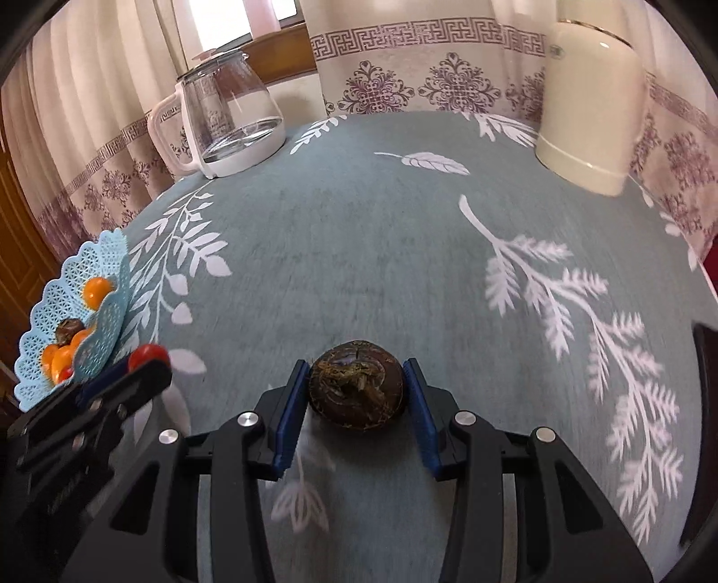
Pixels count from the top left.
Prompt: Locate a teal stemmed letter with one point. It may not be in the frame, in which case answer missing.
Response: missing

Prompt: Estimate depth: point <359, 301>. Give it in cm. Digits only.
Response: 15.9

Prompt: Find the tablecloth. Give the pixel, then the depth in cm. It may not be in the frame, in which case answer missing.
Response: <359, 250>, 18.4 cm

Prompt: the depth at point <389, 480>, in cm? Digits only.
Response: 9.6

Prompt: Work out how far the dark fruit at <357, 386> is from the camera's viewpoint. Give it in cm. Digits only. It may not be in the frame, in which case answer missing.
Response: 9.7

